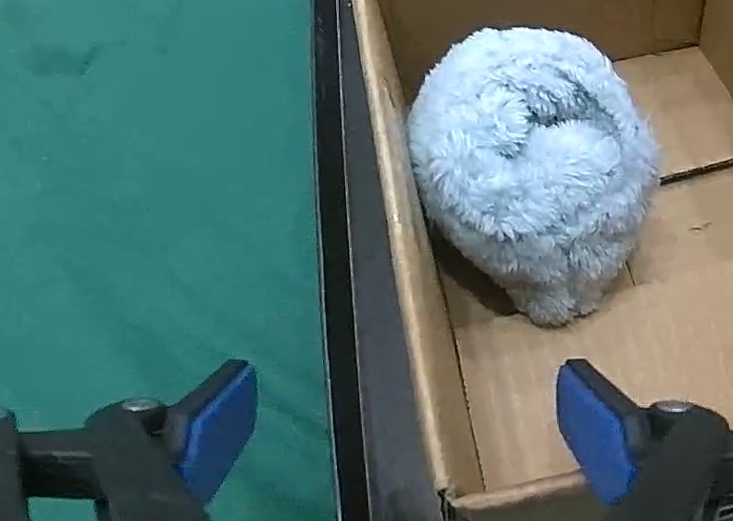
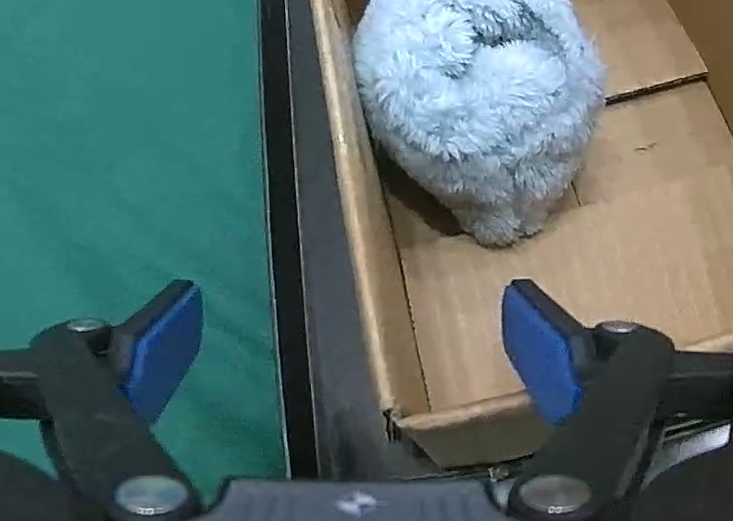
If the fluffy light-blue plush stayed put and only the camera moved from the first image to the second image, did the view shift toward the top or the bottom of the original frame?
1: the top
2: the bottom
2
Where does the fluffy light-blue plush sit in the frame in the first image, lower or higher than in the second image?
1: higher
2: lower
2
